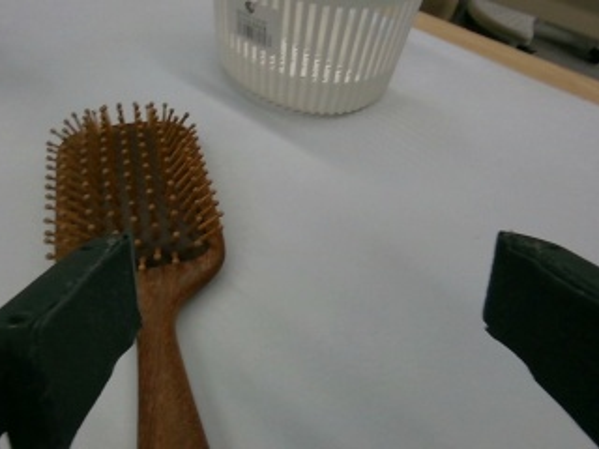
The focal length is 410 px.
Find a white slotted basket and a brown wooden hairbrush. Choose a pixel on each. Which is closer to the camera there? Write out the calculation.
White slotted basket: at (307, 51), depth ≈ 26.4 cm
Brown wooden hairbrush: at (130, 184), depth ≈ 22.5 cm
Depths: 22.5 < 26.4
Answer: brown wooden hairbrush
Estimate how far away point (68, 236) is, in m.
0.200
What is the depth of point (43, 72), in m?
0.316
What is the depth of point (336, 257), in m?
0.228
